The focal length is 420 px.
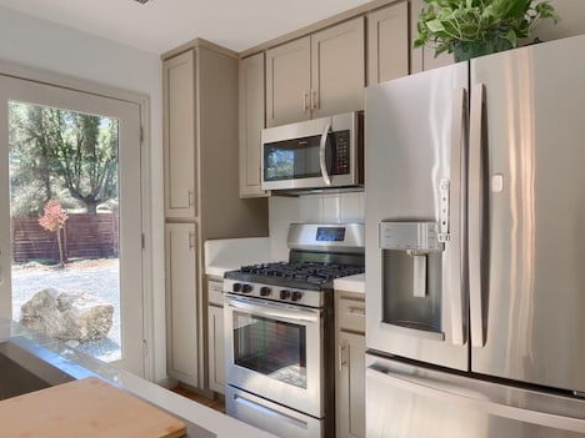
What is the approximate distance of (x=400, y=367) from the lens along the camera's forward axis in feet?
5.18

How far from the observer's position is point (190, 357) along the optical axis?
2.89 metres

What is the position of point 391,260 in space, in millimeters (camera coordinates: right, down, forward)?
(398, 164, 1639)

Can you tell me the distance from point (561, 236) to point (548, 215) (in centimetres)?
8

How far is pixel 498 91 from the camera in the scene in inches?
52.6

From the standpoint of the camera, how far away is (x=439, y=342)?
1.45m

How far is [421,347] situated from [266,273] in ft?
3.45

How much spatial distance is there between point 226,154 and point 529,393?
2.28 metres

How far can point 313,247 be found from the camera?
9.05 ft

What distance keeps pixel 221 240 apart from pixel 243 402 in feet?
3.38

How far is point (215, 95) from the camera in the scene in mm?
2867

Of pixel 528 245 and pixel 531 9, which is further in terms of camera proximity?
pixel 531 9

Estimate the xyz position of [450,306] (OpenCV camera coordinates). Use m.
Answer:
(0.55, 0.30, 1.41)

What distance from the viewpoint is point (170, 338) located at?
3.05 meters

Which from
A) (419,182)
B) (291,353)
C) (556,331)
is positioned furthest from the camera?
(291,353)

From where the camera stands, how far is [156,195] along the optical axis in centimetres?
304

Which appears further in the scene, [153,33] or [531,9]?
[153,33]

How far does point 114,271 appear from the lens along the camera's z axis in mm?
2850

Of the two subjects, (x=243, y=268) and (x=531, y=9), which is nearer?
(x=531, y=9)

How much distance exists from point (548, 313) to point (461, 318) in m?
0.26

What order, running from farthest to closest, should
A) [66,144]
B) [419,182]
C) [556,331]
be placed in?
1. [66,144]
2. [419,182]
3. [556,331]

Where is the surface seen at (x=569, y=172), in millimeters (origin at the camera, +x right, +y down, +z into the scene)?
(837, -140, 1203)

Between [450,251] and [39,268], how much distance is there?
2.31 meters
